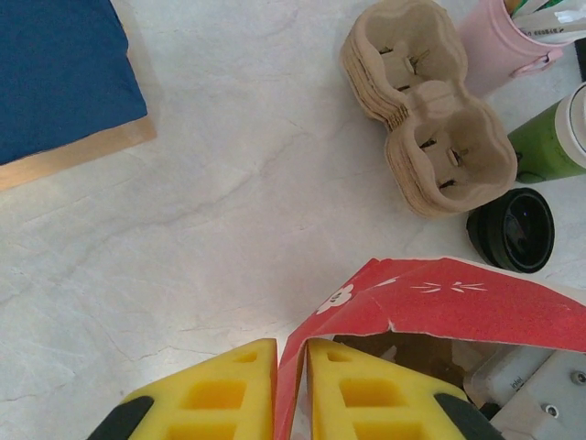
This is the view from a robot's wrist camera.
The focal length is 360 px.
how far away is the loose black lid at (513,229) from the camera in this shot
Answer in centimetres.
That's 39.1 centimetres.
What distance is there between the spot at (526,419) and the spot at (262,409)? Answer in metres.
They're about 0.130 metres apart.
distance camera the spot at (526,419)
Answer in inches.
Approximately 5.4 inches.
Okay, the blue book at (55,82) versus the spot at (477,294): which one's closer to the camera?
I'd say the spot at (477,294).
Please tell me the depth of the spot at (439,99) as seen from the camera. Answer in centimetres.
It's 33.6 centimetres away.
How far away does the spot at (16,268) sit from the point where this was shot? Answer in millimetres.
The spot at (16,268) sits about 321 millimetres away.
